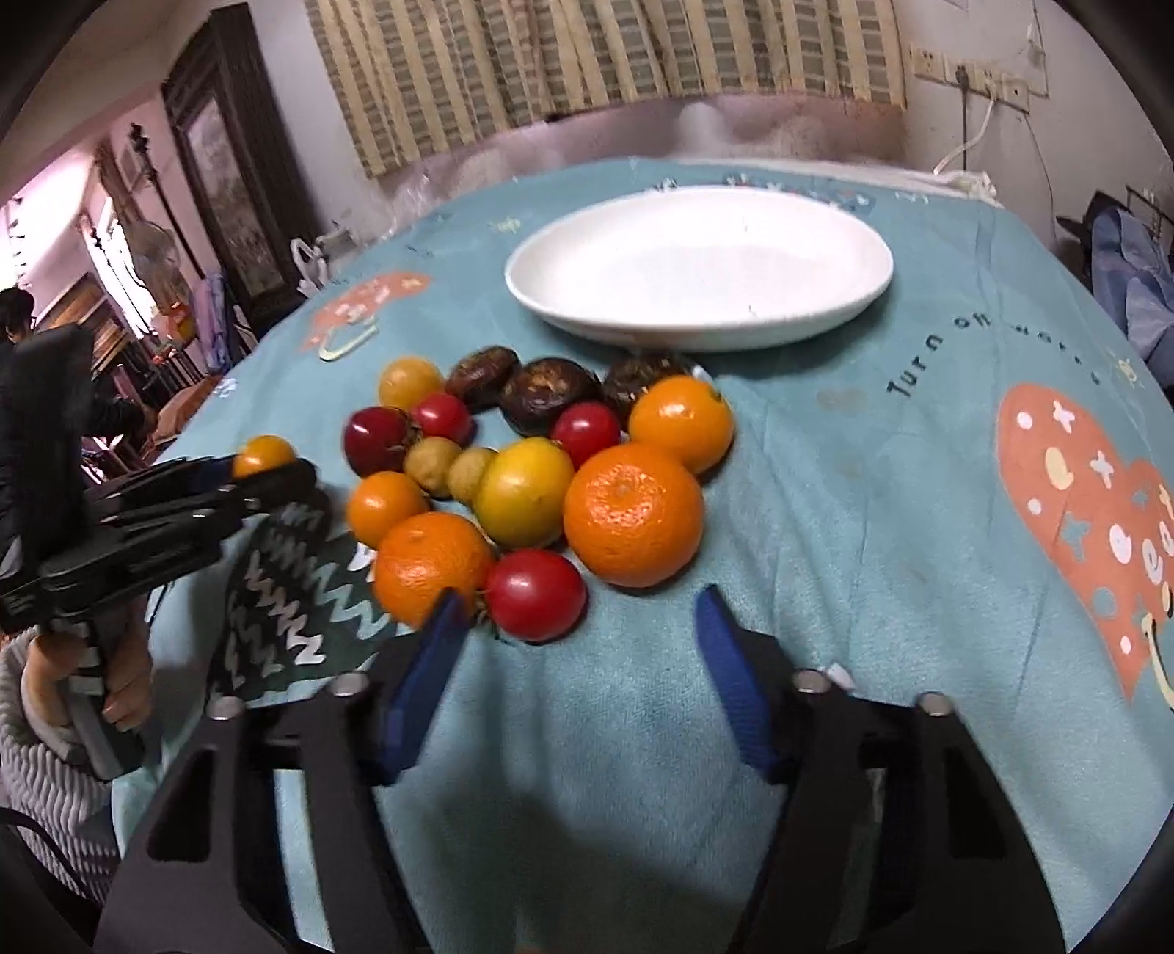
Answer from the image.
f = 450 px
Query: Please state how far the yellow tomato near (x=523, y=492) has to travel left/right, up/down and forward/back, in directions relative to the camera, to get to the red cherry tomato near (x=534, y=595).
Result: 0.5 cm right, 3.1 cm down and 1.9 cm back.
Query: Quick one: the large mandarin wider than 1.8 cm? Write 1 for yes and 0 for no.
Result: 1
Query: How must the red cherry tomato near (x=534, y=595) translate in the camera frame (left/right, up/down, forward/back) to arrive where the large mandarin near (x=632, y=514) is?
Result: 2.9 cm right, 2.5 cm up and 0.2 cm back.
